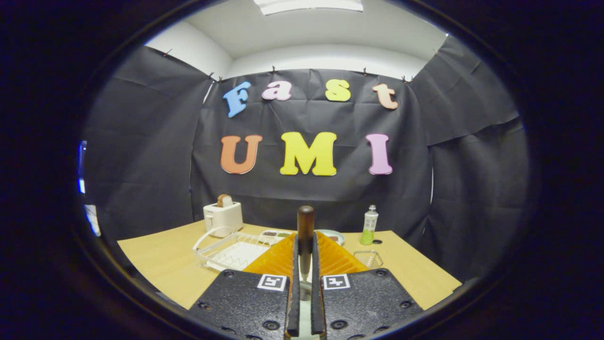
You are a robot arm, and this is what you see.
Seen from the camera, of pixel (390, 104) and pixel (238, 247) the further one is pixel (390, 104).
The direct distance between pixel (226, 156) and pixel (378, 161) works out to 102 cm.
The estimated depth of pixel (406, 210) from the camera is 84 cm.
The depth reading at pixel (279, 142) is 95 cm.
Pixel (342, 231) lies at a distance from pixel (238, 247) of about 63 cm.
